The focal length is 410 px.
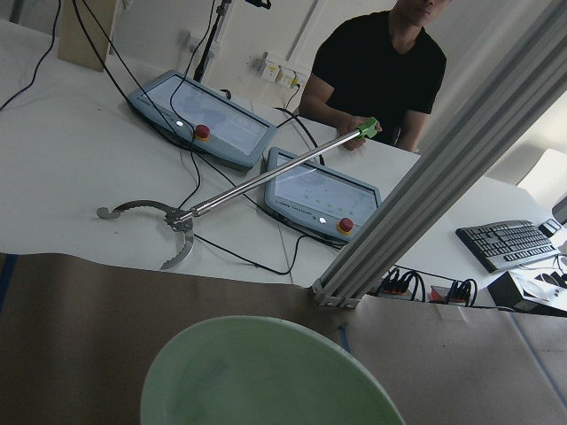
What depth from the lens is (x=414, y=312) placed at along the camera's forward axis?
0.649 m

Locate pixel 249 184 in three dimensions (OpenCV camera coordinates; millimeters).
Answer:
(-67, -59, 794)

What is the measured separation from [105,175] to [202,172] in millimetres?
187

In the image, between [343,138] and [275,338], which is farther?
[343,138]

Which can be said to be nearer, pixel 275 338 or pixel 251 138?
pixel 275 338

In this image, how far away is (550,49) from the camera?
13.37 inches

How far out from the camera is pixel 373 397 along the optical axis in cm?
22.2

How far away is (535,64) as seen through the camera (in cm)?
34.7

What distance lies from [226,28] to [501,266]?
5.959ft

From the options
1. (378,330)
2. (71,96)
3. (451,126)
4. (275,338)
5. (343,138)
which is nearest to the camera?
(275,338)

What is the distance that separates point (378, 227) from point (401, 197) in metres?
0.046

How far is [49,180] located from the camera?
0.649m

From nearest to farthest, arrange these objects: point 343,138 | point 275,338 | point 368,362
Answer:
point 275,338 < point 368,362 < point 343,138

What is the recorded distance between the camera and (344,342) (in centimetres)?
54.6

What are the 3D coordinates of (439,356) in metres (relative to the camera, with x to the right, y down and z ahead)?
(0.229, 0.208, 0.606)

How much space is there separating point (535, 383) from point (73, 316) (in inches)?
26.84

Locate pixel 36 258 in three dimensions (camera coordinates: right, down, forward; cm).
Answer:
(-26.4, 4.6, 43.8)

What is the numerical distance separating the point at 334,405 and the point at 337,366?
24mm

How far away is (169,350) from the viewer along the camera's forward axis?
0.253m

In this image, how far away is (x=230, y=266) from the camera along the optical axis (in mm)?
688

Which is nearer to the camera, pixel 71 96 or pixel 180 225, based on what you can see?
pixel 180 225

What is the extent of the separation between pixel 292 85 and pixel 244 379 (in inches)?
93.92

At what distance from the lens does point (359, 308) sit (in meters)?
0.599
